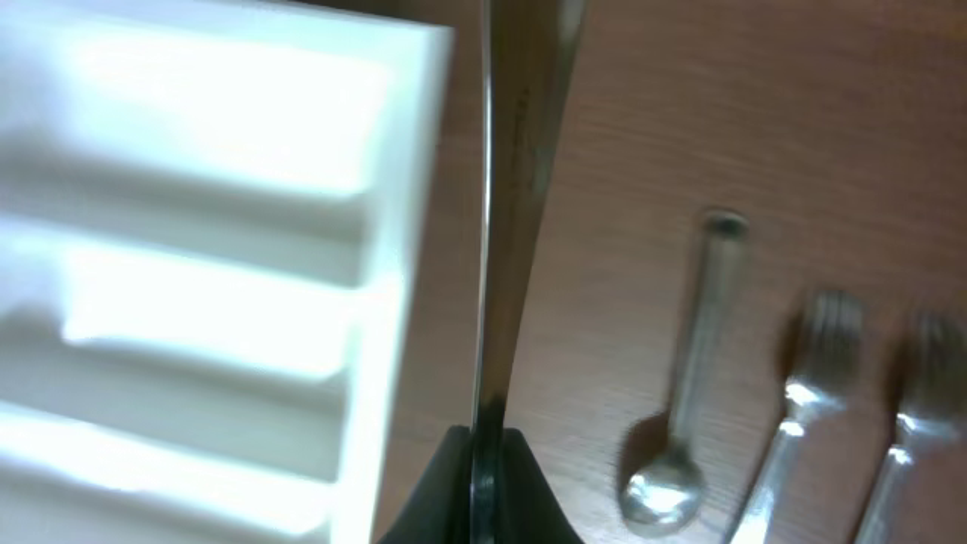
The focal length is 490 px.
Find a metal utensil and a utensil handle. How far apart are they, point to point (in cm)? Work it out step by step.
Metal utensil: pixel (824, 372), depth ≈ 25.4 cm
Utensil handle: pixel (722, 227), depth ≈ 24.9 cm
Offset across the image ≈ 9.4 cm
Depth offset = 25.4 − 24.9 = 0.5 cm
Distance = √(offset across the image² + depth offset²) = √(9.4² + 0.5²) = 9.4 cm
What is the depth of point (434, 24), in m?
0.247
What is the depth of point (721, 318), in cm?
25.6
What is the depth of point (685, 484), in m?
0.265
